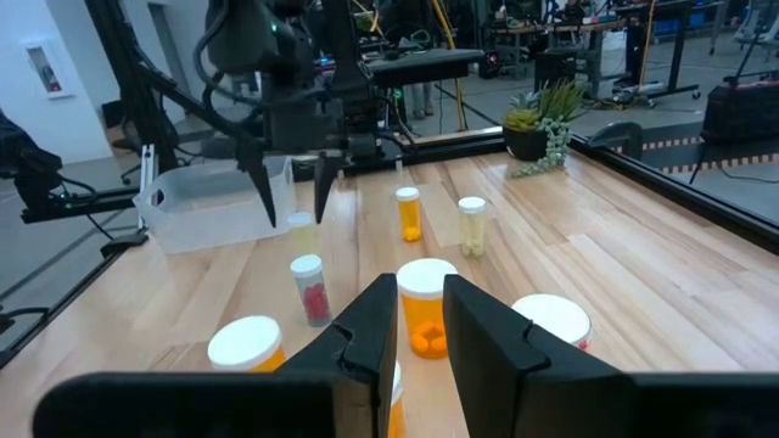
Question: What's the horizontal offset of the orange bottle from the tool tip in this view? [centimeters]
Answer: 1.9 cm to the right

Question: What distance separates the orange bottle from the camera? [centimeters]
Answer: 29.0 cm

